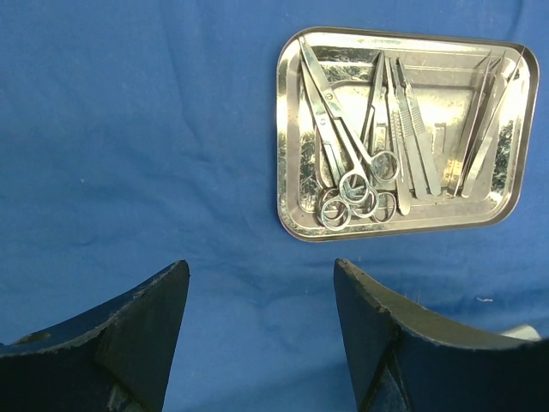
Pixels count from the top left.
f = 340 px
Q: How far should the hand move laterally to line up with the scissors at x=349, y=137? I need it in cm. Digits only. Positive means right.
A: +6.6
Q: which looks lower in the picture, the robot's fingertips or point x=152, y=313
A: Point x=152, y=313
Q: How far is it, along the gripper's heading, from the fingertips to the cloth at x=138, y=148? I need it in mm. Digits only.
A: 110
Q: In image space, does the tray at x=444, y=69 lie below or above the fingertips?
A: Above
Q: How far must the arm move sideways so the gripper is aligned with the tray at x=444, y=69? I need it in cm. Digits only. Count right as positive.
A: +15.1
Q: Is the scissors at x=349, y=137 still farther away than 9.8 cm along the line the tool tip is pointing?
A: Yes
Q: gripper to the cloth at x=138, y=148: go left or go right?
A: left
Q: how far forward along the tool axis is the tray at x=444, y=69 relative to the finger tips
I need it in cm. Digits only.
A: 19.7
